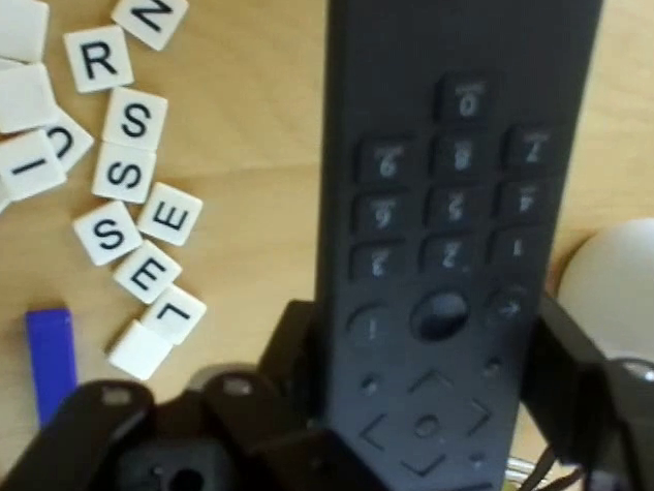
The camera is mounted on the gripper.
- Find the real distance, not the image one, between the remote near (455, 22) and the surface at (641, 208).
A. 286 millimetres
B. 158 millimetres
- A
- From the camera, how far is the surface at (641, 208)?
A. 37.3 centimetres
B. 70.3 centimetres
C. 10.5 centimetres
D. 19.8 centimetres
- A
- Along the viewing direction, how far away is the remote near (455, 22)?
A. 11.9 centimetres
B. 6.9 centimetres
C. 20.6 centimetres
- A
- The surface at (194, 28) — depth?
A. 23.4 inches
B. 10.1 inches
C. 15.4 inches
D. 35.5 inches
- B
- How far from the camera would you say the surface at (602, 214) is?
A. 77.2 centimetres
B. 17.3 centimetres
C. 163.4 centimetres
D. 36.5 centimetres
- D
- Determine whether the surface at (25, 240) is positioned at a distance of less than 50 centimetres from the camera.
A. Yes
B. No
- A
